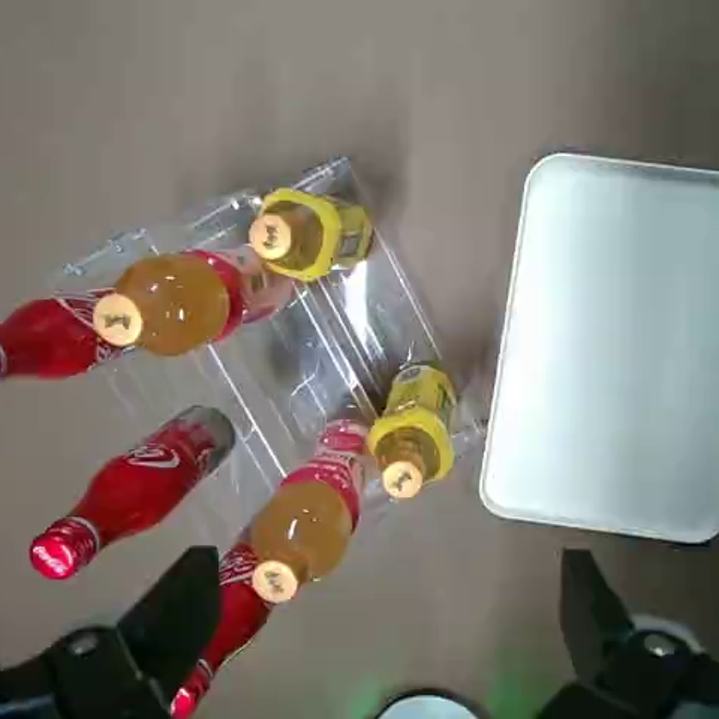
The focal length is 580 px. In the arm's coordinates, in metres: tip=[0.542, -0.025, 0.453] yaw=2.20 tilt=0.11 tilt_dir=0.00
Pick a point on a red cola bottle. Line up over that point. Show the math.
Red cola bottle: pixel (138, 487)
Going straight down, the gripper lands at: (453, 323)
Error right in the picture: about -0.188 m
Error up in the picture: about -0.067 m
Picture right, in the arm's axes = (cos(yaw), sin(yaw)) = (cos(2.20), sin(2.20)) = (-0.589, 0.808)
Picture up, in the arm's axes = (-sin(yaw), cos(yaw)) = (-0.808, -0.589)
Move = error right * picture right + error up * picture up = -0.188 * (-0.589, 0.808) + (-0.067) * (-0.808, -0.589) = (0.165, -0.112) m
Goal = tip + move = (0.542, -0.025) + (0.165, -0.112) = (0.707, -0.137) m
Length of the move = sqrt(0.165^2 + (-0.112)^2) = 0.199 m
Lined up already (within 0.02 m)? 0.199 >= 0.02, so no
